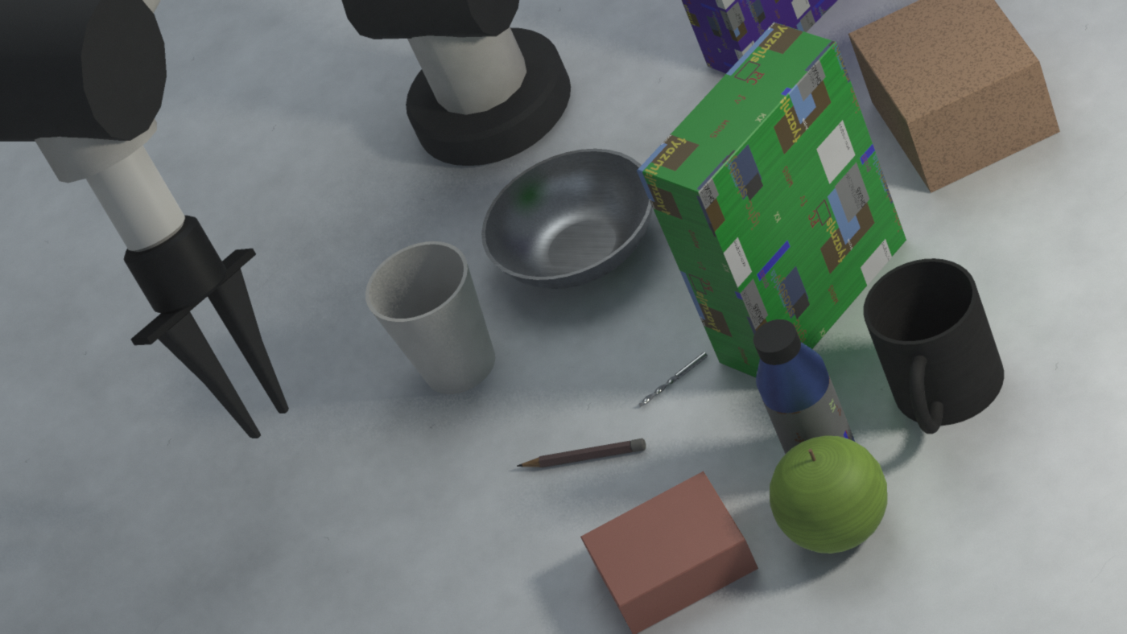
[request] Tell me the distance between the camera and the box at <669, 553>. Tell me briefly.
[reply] About 6.8 ft.
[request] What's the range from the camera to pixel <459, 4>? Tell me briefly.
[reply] 7.7 ft.
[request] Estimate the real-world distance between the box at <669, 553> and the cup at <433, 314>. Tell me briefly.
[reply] It comes to 0.9 ft.
